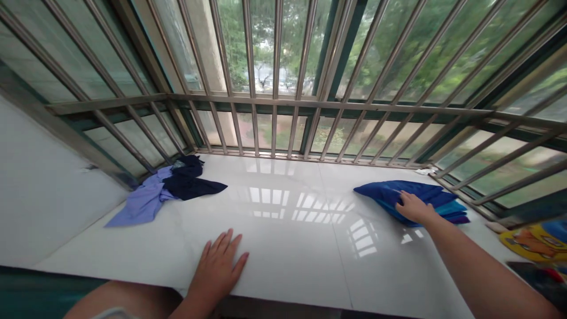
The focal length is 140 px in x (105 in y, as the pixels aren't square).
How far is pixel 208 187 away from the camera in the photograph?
61.6 cm

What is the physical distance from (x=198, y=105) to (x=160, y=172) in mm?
476

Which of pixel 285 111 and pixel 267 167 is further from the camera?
pixel 267 167

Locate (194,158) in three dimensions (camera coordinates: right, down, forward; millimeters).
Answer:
(-490, 29, 792)

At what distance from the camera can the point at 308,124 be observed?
756 millimetres

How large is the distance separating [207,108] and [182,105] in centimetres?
11.8

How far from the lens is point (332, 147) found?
4.48 metres

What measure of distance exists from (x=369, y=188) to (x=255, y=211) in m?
1.36

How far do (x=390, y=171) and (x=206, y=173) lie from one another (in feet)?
4.13

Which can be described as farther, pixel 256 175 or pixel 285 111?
pixel 256 175

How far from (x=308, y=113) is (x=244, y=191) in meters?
1.02

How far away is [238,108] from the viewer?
69.0 cm

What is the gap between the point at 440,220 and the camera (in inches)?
14.44

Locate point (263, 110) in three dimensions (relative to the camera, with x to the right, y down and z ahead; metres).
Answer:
(-0.079, -0.288, 0.671)

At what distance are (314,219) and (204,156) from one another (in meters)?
1.34

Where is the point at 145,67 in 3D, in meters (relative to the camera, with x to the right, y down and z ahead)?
(-0.543, -0.467, 0.554)

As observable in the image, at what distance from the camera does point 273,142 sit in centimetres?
77.8

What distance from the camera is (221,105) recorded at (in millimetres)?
730

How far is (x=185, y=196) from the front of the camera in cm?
58.2

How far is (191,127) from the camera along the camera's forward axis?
83.4cm
